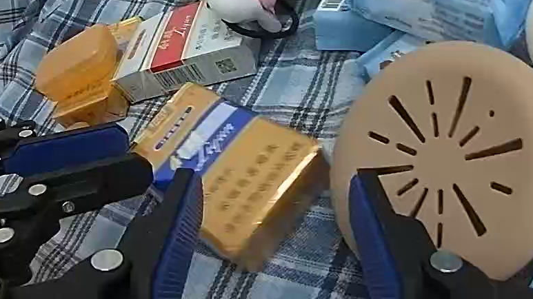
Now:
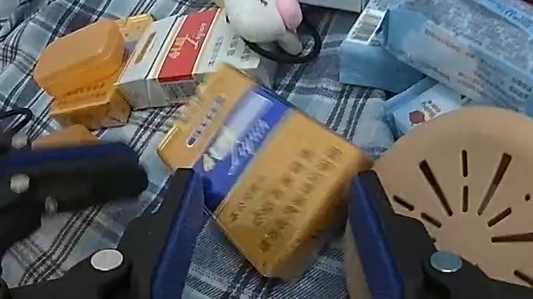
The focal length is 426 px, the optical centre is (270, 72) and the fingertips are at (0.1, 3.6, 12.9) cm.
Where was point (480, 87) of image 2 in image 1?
[440, 28]
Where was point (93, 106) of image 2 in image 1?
[93, 104]
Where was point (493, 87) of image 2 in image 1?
[450, 25]
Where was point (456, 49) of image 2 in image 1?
out of view
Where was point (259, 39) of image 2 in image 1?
[239, 20]
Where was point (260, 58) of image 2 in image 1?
[242, 37]
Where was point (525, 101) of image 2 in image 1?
[481, 32]
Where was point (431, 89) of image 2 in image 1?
[398, 41]
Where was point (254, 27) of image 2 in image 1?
[233, 9]
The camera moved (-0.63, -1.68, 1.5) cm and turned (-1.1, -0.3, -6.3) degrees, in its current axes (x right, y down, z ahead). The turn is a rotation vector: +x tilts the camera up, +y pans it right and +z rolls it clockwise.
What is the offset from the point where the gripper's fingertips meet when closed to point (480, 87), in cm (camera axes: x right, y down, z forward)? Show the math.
Same point in image 1: (440, 28)
Lens distortion: too large to triangulate
Depth: about 13.1 cm
Right of the camera: about 7.1 cm
Down from the camera: about 0.5 cm
Offset = (right, down, depth) - fingertips = (7.1, 0.5, 13.1) - (0.1, 3.6, 12.9) = (7.0, -3.1, 0.2) cm
Would closing now pinch that exact spot? no
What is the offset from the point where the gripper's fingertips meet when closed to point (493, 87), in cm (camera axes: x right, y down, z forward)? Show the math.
Same point in image 1: (450, 25)
Lens distortion: too large to triangulate
Depth: about 12.6 cm
Right of the camera: about 7.3 cm
Down from the camera: about 0.5 cm
Offset = (right, down, depth) - fingertips = (7.3, 0.5, 12.6) - (0.1, 3.6, 12.9) = (7.2, -3.1, -0.3) cm
Would closing now pinch that exact spot? no
